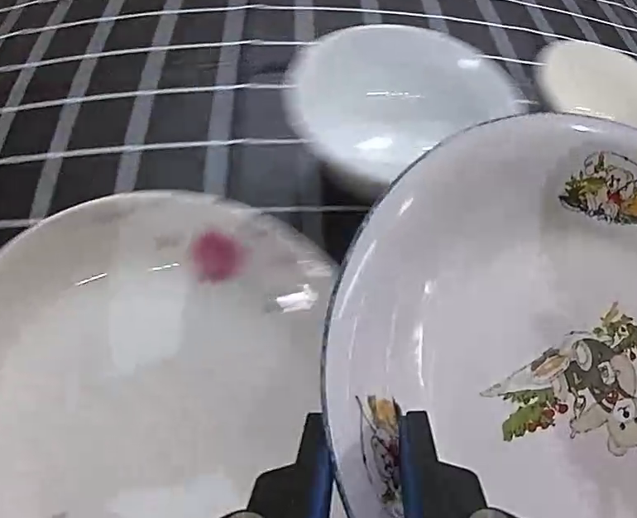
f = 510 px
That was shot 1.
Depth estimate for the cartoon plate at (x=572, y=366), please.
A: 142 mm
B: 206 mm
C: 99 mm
A: 142 mm
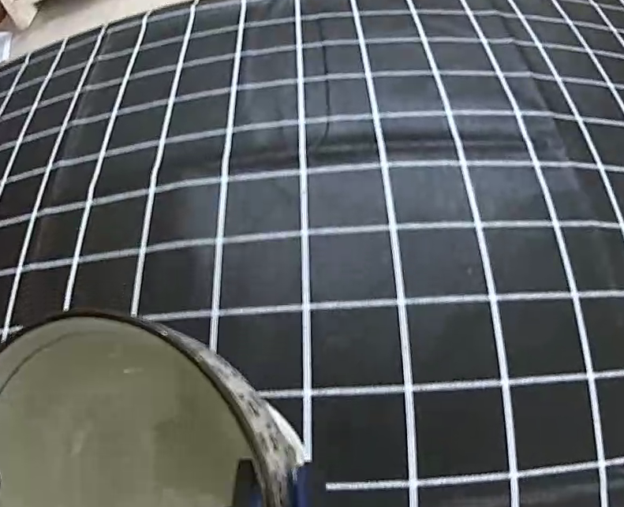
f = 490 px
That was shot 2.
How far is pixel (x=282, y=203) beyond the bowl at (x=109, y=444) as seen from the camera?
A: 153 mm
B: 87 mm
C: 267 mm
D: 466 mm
A: 153 mm
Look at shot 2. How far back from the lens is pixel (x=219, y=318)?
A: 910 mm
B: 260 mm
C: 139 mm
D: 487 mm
B: 260 mm
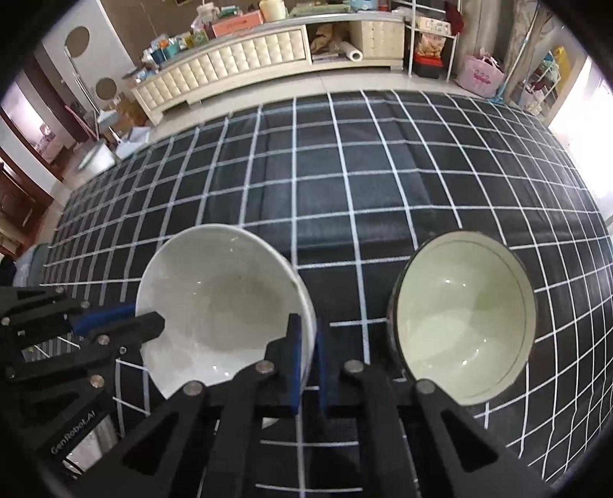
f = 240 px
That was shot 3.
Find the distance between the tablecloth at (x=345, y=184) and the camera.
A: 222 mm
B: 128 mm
A: 222 mm
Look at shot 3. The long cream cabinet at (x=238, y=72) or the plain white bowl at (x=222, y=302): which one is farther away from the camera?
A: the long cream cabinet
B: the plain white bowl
A: the long cream cabinet
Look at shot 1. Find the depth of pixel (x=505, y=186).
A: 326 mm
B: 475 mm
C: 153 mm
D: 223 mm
C: 153 mm
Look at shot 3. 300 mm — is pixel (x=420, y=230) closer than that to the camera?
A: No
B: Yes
B: Yes
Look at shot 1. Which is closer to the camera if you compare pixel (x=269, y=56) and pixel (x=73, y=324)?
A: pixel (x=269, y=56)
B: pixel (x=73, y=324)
B: pixel (x=73, y=324)
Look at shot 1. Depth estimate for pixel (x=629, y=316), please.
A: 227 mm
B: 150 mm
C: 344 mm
B: 150 mm
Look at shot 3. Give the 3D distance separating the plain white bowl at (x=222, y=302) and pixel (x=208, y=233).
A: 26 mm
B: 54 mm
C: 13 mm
B: 54 mm
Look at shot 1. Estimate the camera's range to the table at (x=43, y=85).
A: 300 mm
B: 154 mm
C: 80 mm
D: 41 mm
A: 300 mm
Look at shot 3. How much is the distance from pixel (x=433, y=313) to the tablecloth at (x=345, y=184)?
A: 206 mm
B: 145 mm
B: 145 mm
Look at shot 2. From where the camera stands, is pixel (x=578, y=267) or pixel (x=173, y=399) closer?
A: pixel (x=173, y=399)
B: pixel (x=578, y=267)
A: pixel (x=173, y=399)
